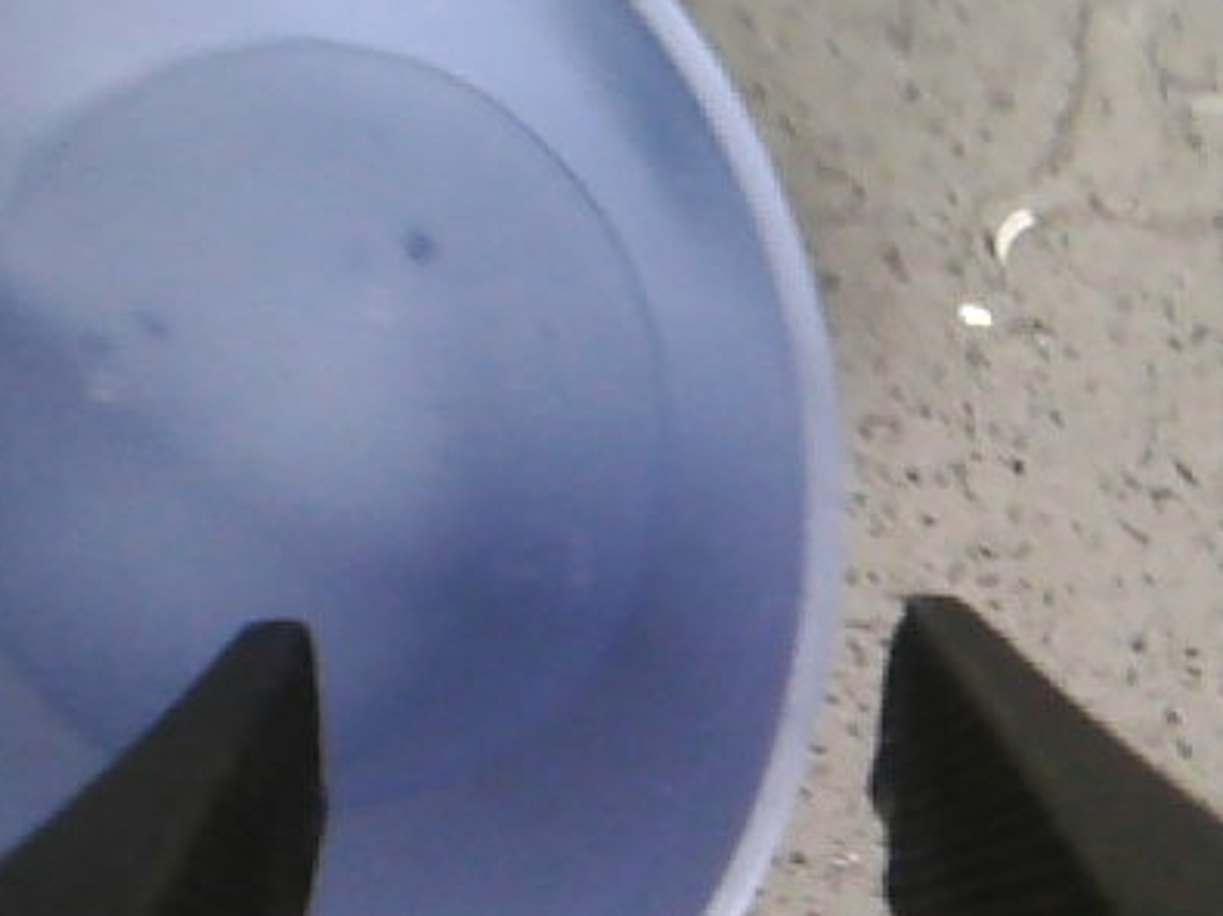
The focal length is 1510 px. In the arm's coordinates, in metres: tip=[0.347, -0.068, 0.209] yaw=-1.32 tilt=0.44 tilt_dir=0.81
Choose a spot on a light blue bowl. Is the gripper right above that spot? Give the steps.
Light blue bowl: pixel (181, 199)
Spot straight below the gripper: (728, 598)
Offset right in the image ≈ -0.079 m
Offset up in the image ≈ 0.050 m
Image right, in the arm's axes = (cos(yaw), sin(yaw)) = (cos(-1.32), sin(-1.32)) = (0.248, -0.969)
Image up, in the arm's axes = (-sin(yaw), cos(yaw)) = (0.969, 0.248)
Move = offset right · image right + offset up · image up = -0.079 · (0.248, -0.969) + 0.050 · (0.969, 0.248) = (0.029, 0.089) m
Goal = tip + move = (0.347, -0.068) + (0.029, 0.089) = (0.376, 0.021) m
Length of the move = √(0.029² + 0.089²) = 0.094 m
Lined up (within 0.02 m)? 0.094 ≥ 0.02, so no
